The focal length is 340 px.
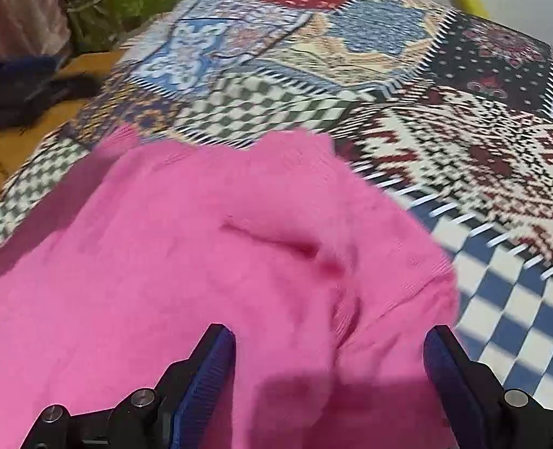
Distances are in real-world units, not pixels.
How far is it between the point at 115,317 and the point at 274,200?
0.286ft

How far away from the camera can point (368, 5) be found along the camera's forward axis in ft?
1.238

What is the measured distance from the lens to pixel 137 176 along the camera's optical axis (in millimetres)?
199

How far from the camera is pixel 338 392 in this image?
0.327 ft

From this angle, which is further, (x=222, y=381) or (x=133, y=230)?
(x=133, y=230)

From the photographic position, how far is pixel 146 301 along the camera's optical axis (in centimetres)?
13.2

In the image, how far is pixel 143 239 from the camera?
15.9 cm

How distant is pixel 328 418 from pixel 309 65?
1.103 feet

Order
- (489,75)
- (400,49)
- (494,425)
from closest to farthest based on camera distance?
(494,425) < (489,75) < (400,49)

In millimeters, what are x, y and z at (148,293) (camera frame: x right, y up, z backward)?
(-56, -29, -135)

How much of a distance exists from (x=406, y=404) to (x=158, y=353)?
0.092m

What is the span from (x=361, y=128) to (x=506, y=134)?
13.7 cm

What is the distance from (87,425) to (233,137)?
262mm

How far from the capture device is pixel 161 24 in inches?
19.66

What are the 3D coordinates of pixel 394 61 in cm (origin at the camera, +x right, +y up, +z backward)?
(12.7, 18.9, -33.3)

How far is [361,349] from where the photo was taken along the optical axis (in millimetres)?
108

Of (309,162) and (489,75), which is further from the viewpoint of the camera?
(489,75)

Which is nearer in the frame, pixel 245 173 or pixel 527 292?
pixel 527 292

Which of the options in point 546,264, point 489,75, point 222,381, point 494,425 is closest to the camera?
point 494,425

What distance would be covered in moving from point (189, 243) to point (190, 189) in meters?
0.035

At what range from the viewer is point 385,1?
37.2cm

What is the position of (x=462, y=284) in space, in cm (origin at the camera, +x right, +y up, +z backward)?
(7.7, -2.5, -12.2)

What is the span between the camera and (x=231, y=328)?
11.7cm
